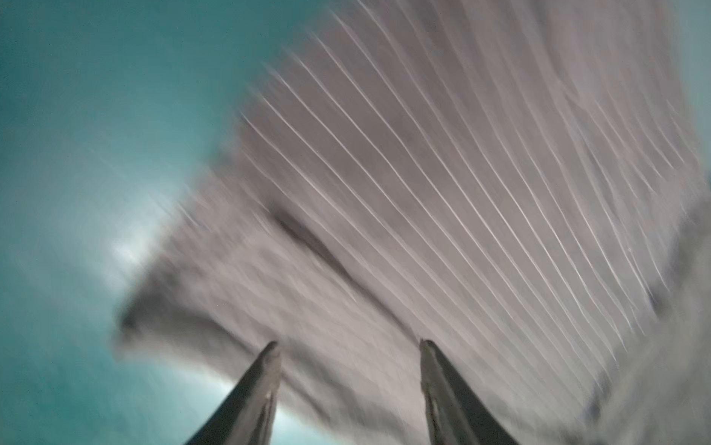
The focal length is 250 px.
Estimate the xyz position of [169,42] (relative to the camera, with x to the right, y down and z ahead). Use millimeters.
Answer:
(-78, -70, 102)

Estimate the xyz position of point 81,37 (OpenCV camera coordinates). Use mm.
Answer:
(-107, -67, 95)

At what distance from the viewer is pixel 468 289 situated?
18.1cm

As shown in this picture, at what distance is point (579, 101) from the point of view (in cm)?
16.0

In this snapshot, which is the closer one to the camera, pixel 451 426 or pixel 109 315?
pixel 451 426

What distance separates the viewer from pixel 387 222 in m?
0.150

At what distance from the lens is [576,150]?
0.559 feet

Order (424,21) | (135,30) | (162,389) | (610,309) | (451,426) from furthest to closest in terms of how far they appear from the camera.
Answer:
(610,309), (162,389), (424,21), (135,30), (451,426)

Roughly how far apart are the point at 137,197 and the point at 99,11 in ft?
0.225

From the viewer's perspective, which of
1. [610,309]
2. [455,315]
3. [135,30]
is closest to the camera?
[135,30]

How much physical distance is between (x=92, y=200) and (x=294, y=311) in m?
0.109

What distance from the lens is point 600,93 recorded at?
0.163m

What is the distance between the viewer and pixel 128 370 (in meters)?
0.138

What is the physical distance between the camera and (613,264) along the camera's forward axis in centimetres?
21.3

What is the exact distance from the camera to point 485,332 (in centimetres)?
19.8

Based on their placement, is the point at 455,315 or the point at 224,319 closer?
the point at 224,319

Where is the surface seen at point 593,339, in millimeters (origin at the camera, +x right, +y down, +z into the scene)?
(214, 99, 235)

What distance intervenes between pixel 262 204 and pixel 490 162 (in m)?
0.136

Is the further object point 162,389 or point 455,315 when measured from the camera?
point 455,315

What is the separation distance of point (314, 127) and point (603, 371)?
0.342 m

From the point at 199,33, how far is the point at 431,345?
0.149 metres

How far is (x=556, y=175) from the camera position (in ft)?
0.566

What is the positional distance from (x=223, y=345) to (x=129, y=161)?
102 millimetres
